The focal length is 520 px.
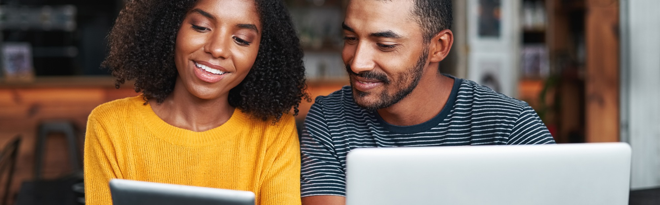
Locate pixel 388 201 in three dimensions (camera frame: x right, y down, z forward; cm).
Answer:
(9, 14, 76)

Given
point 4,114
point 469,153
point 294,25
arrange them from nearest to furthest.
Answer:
point 469,153, point 294,25, point 4,114

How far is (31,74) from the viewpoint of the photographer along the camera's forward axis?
4867 millimetres

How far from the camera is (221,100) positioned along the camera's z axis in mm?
1354

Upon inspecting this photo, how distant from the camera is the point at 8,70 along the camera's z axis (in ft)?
16.4

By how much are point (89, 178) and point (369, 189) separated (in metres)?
0.78

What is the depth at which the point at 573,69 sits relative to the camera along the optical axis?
3002 mm

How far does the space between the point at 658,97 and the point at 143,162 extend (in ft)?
6.45

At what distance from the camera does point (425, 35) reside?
124 cm

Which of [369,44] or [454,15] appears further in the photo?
[454,15]

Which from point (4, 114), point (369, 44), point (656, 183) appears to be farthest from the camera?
point (4, 114)

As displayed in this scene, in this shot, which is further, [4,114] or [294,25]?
[4,114]

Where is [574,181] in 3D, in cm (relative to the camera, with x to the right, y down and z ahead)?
(37, 12, 79)

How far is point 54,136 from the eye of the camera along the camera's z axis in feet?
10.4

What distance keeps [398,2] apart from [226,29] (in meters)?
0.40

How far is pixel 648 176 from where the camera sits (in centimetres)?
215

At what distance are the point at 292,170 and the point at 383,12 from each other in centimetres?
44

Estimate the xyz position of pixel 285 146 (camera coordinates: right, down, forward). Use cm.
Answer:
(-11, 11, 132)

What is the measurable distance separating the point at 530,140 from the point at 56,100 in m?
2.95

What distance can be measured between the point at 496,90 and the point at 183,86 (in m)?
2.08

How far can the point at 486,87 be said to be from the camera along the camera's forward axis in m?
1.39

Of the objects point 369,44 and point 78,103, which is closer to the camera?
point 369,44

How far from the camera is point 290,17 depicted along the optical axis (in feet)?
4.74
